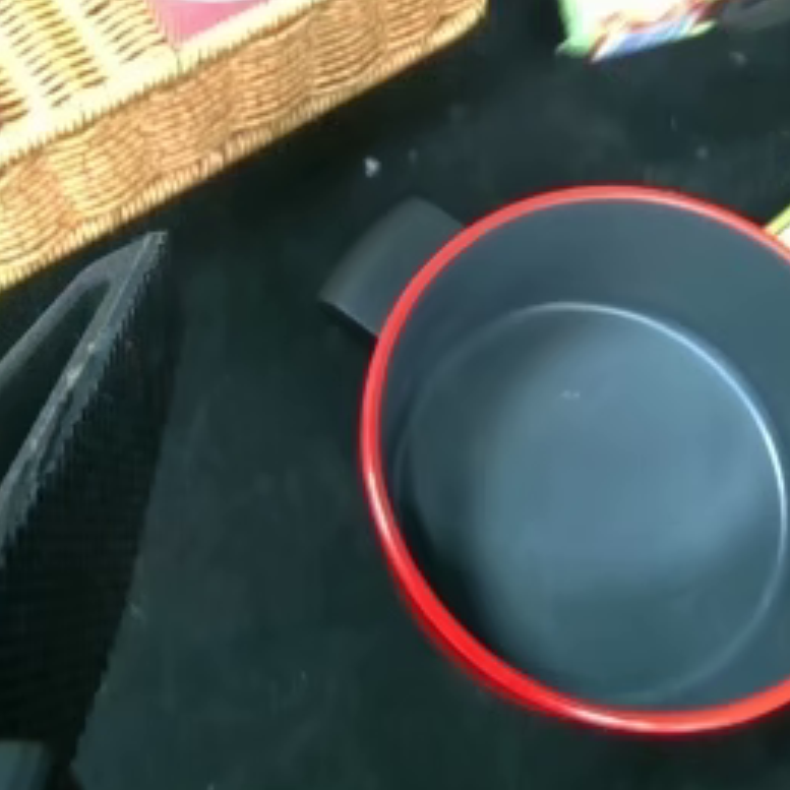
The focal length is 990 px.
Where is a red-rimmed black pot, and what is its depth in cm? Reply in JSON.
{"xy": [639, 456], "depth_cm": 32.1}
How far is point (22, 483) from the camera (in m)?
0.08
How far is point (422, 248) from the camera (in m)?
0.28
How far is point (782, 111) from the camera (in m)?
0.39
